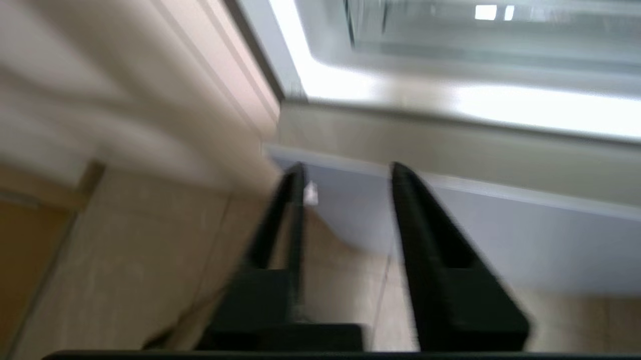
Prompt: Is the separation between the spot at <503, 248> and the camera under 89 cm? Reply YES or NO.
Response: YES

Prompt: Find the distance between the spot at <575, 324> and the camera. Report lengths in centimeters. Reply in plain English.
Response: The spot at <575, 324> lies at roughly 94.8 cm from the camera.

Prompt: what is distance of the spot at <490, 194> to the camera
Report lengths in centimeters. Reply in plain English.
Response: The spot at <490, 194> has a depth from the camera of 29.4 cm.

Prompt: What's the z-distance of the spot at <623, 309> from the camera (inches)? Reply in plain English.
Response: The distance from the camera to the spot at <623, 309> is 36.8 in.

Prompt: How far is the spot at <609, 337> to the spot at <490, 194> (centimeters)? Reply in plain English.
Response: As the crow flies, the spot at <609, 337> to the spot at <490, 194> is 103.1 cm.

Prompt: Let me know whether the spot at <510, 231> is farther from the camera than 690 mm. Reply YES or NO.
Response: NO

